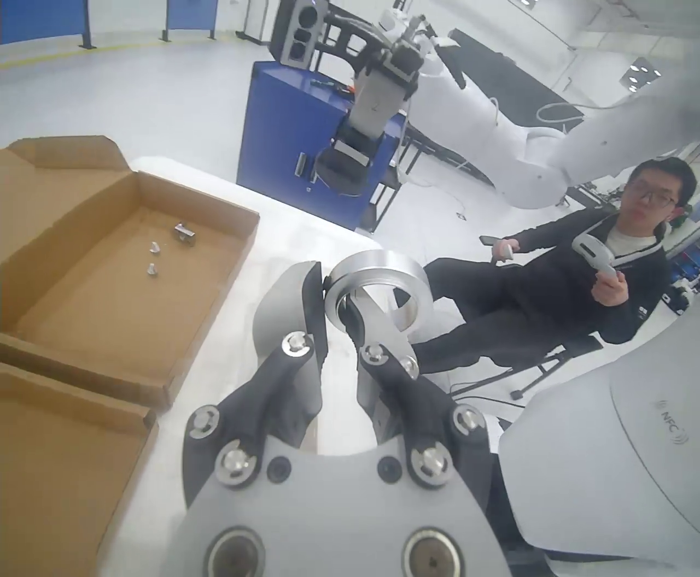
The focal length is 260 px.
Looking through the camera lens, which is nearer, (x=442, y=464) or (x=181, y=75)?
(x=442, y=464)

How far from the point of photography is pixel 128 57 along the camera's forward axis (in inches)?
100.98

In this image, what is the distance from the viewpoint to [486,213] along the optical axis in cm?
355.7

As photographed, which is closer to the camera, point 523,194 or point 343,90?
point 523,194

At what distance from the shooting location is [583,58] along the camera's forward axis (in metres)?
5.125

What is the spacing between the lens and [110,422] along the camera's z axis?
9.23 inches

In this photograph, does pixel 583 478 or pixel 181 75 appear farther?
pixel 181 75

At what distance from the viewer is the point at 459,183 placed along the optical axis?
4027mm

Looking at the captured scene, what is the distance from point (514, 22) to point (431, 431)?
8468mm

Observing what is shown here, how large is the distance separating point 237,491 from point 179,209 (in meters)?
0.508

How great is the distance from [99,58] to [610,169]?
13.274 feet

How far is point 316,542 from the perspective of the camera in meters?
0.048

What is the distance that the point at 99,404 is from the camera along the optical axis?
208 millimetres

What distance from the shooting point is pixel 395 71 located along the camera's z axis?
9.00 inches

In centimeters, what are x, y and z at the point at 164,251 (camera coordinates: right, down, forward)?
(-28.1, -5.9, 40.9)

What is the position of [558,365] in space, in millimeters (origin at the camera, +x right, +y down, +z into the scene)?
(939, 332, 1083)

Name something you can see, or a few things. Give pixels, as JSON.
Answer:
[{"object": "metal ring", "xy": [377, 284]}]

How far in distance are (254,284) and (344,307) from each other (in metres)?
0.340
